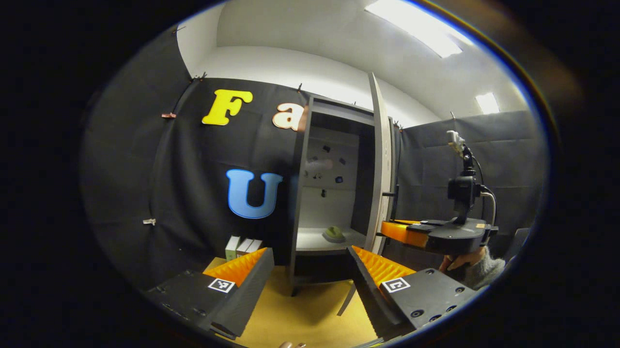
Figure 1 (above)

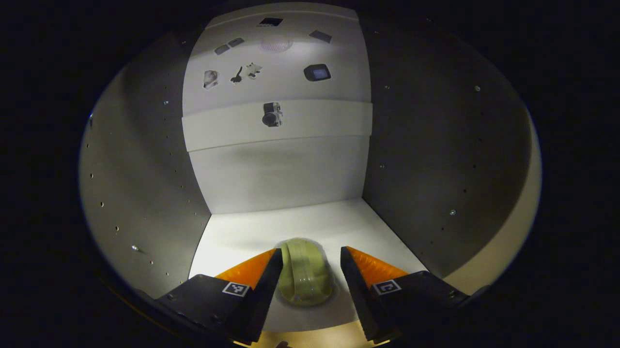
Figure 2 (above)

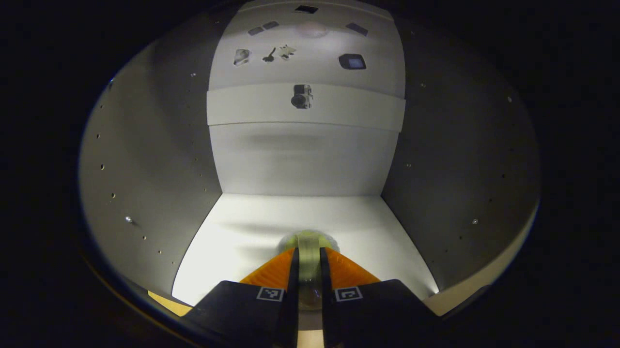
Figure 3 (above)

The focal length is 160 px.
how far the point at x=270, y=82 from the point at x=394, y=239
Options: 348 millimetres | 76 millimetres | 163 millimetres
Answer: 348 millimetres
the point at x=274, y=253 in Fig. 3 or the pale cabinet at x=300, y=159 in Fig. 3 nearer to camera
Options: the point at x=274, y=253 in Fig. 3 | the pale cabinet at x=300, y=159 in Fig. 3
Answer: the point at x=274, y=253 in Fig. 3
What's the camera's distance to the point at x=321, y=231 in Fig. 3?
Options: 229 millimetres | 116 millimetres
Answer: 229 millimetres
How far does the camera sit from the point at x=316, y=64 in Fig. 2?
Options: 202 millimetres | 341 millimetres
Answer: 202 millimetres
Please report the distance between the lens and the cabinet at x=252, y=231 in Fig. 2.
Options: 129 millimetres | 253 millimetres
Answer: 253 millimetres
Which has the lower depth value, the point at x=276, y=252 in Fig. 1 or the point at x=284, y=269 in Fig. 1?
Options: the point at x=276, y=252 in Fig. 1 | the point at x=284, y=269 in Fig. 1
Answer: the point at x=284, y=269 in Fig. 1
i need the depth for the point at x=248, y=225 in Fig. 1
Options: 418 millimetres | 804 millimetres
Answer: 804 millimetres
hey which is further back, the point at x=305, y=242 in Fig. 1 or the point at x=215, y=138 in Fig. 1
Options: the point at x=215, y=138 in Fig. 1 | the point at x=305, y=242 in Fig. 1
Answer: the point at x=215, y=138 in Fig. 1
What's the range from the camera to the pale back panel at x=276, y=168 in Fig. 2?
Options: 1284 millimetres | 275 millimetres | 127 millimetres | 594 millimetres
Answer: 275 millimetres
